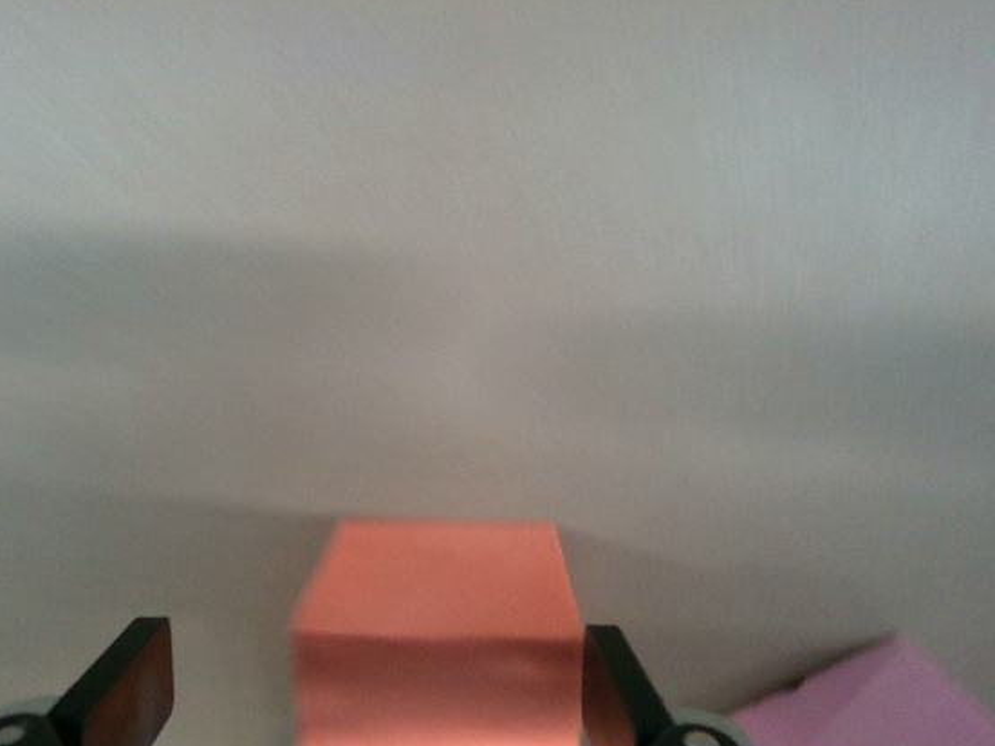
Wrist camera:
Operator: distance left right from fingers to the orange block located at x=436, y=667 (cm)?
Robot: right by 1.3 cm
